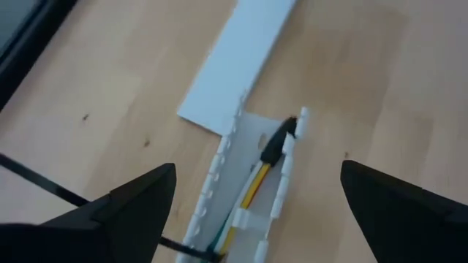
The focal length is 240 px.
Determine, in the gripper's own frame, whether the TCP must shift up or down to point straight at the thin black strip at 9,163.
down

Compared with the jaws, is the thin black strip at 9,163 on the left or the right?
left

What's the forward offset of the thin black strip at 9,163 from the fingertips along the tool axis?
approximately 4.1 inches

